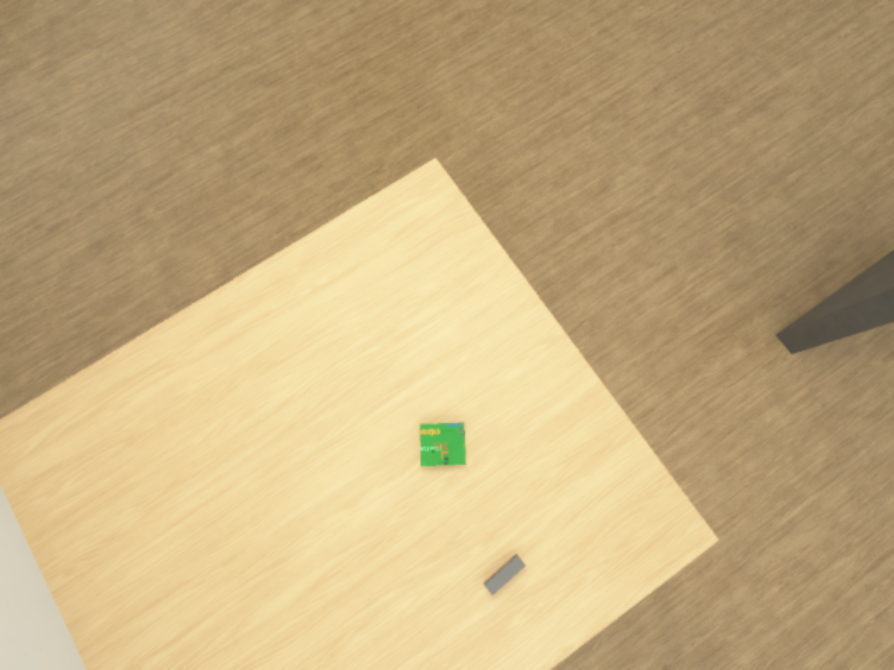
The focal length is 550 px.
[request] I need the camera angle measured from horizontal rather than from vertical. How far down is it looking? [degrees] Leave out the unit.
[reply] 77
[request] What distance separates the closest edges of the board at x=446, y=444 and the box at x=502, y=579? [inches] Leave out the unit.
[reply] 5
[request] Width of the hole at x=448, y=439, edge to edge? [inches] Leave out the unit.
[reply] 1
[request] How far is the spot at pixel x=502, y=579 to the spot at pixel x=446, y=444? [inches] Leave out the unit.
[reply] 8
